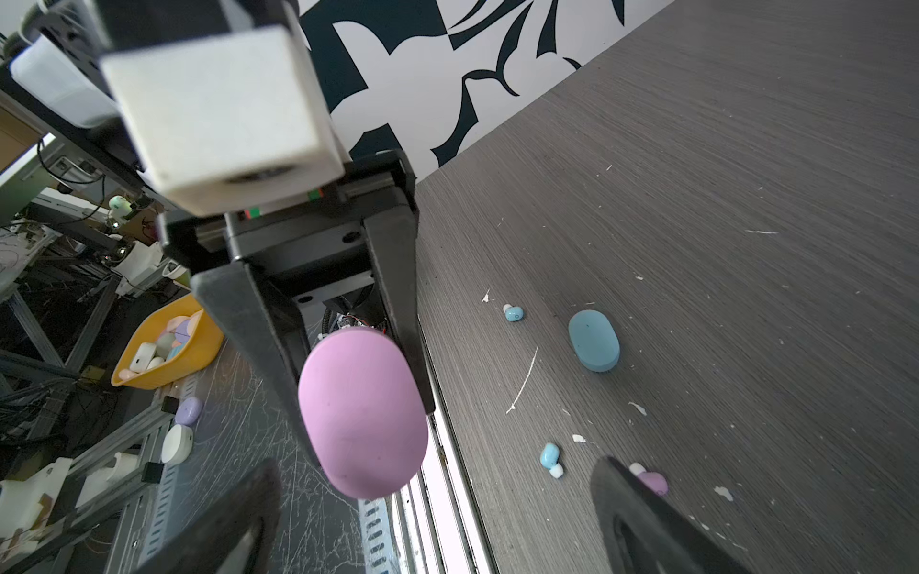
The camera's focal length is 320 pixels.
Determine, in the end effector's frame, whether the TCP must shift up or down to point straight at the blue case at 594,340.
Shift down.
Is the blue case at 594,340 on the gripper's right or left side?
It's right for the blue case at 594,340.
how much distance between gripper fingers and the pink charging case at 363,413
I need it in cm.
About 3.4 cm straight-line.
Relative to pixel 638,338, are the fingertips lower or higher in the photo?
In the photo, the fingertips appear lower than pixel 638,338.
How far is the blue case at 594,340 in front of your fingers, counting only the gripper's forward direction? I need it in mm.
About 202 mm along the axis.
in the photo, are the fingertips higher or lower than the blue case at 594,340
In the photo, the fingertips appear lower than the blue case at 594,340.
